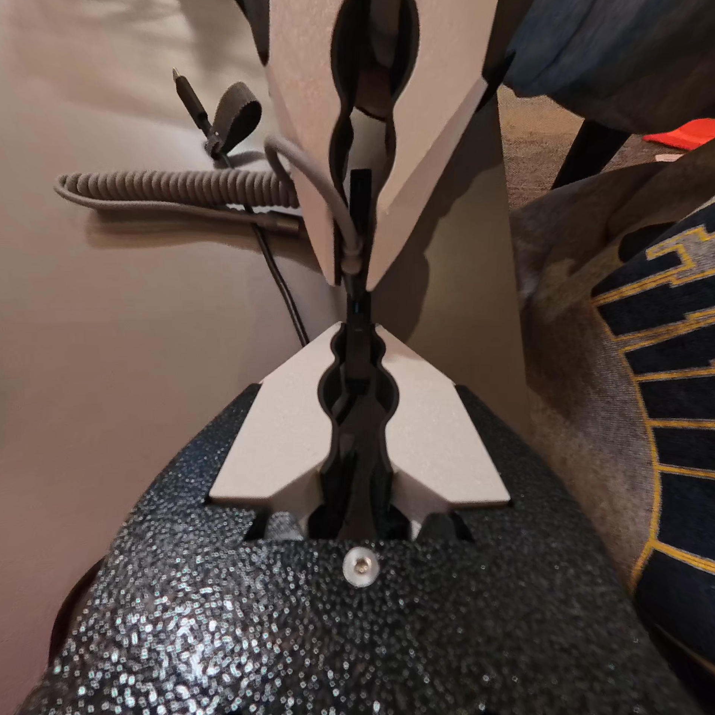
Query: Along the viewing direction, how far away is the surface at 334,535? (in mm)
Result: 136
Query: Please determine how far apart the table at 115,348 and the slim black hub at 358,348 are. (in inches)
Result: 5.0
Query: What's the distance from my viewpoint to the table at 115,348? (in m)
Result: 0.155
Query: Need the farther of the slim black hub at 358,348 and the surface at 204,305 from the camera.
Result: surface at 204,305
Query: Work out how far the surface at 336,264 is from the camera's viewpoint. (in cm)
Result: 10.3
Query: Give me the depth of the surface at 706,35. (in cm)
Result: 16.8
